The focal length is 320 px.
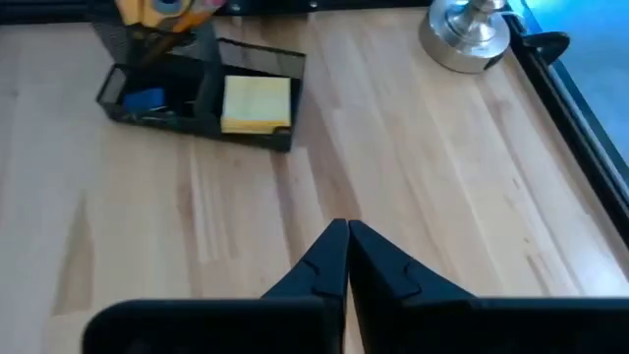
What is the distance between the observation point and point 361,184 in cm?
37.1

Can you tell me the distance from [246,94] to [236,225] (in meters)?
0.15

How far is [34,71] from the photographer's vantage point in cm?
36.4

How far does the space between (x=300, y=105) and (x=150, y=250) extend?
23.2 cm

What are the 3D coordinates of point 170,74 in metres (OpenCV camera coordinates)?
(-0.166, -0.114, 0.350)

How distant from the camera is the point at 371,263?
2.88 inches

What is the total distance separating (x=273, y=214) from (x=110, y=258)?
16.0cm

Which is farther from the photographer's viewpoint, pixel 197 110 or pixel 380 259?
pixel 197 110

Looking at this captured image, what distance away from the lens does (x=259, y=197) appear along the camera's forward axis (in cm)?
34.7

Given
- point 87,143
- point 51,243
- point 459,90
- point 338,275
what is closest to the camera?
point 338,275

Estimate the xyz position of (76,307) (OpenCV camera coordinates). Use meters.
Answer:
(-0.219, 0.115, 0.281)

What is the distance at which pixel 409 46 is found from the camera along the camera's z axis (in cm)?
46.8

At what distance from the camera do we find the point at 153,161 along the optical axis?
34.4 cm

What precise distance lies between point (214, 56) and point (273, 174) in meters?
0.15

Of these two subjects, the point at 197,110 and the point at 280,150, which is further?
the point at 280,150

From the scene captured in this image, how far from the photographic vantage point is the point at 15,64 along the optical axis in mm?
364

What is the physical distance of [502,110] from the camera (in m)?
0.45
